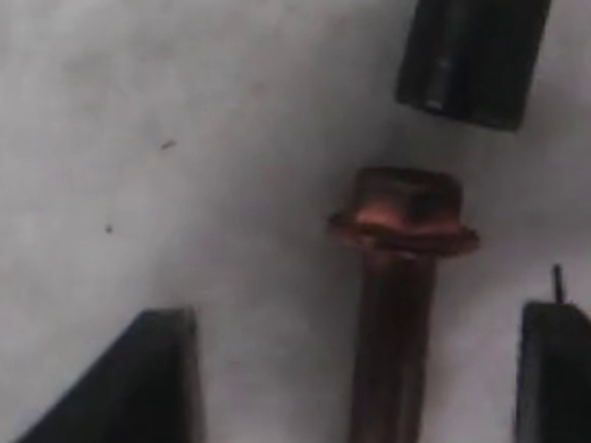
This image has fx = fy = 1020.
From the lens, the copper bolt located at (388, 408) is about 0.153 m away.
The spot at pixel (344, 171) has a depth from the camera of 0.162 m.
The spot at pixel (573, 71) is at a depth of 0.164 m.
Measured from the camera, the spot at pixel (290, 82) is 0.160 m away.
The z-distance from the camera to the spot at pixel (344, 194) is 0.162 m.
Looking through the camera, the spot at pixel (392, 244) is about 0.145 m away.
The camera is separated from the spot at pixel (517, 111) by 0.151 m.
